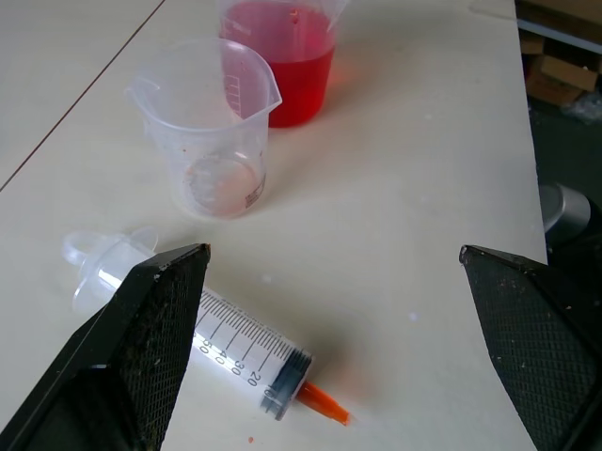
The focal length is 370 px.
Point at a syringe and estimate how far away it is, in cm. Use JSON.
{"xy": [264, 362], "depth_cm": 17.6}
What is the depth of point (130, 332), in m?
0.061
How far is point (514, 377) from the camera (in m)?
0.076
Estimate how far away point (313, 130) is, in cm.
30.4
